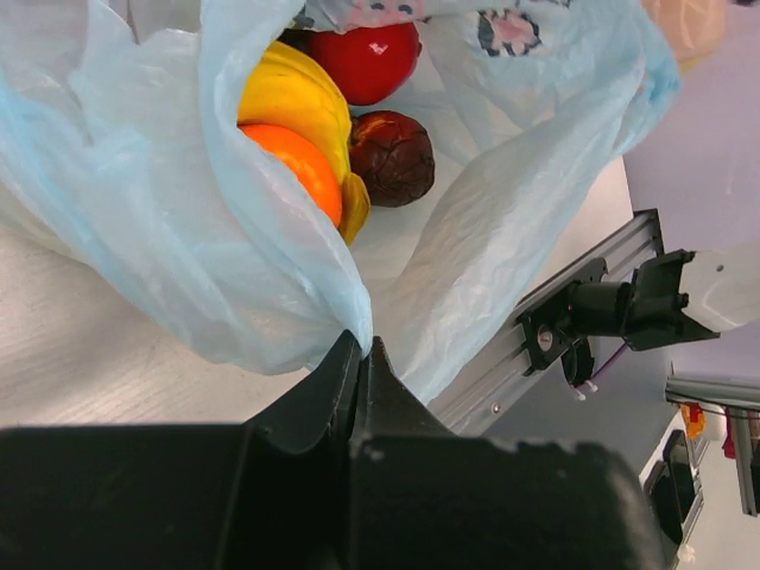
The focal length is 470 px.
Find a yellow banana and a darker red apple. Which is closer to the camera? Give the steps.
Yellow banana: pixel (290, 95), depth ≈ 24.4 cm
Darker red apple: pixel (392, 156), depth ≈ 29.6 cm
Compare the depths: 24.4 < 29.6
Closer: yellow banana
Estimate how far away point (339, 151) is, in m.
0.27
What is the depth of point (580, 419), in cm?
56.6
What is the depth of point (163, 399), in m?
0.26
